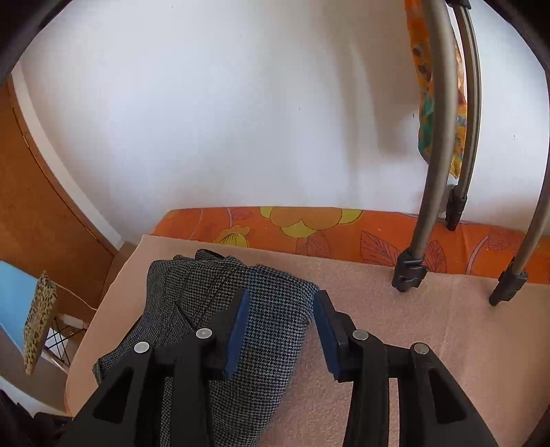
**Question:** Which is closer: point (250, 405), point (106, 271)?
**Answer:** That would be point (250, 405).

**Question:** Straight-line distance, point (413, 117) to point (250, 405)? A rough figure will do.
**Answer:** Approximately 0.28 metres.

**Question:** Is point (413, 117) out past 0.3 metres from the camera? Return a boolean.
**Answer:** false

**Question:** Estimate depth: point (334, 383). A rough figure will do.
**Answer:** About 0.14 metres.

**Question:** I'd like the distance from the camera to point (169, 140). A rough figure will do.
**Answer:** 0.27 metres from the camera.

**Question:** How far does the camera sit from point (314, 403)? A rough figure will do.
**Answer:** Its depth is about 0.14 metres.

